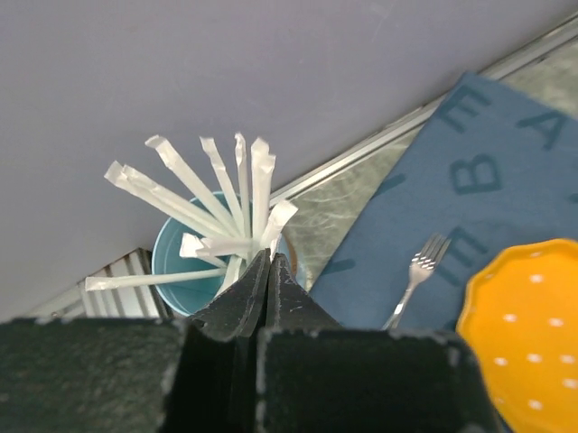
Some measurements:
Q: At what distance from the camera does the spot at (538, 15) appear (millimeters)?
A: 432 millimeters
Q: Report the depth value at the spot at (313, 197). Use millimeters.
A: 444 millimeters
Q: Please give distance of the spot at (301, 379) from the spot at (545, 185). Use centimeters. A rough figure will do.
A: 46 centimeters
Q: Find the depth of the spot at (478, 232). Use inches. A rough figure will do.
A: 15 inches
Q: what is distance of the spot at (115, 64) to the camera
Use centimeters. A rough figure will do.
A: 23 centimeters
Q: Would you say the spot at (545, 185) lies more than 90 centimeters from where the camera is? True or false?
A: false
